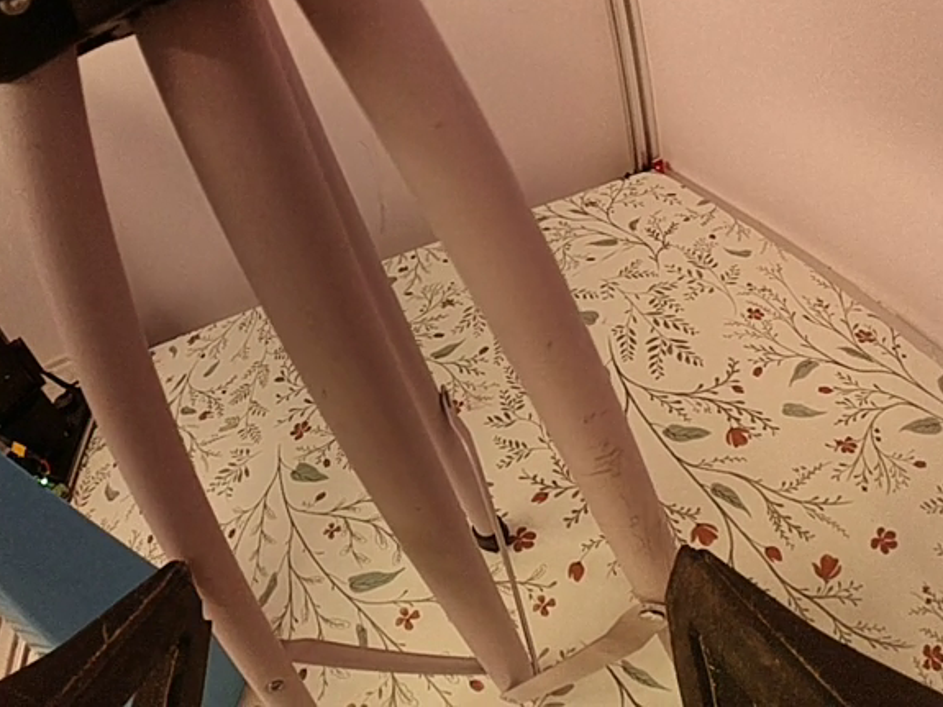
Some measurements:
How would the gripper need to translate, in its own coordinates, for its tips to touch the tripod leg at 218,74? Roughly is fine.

3 centimetres left, then 9 centimetres up, then 1 centimetre forward

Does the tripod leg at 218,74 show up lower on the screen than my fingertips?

no

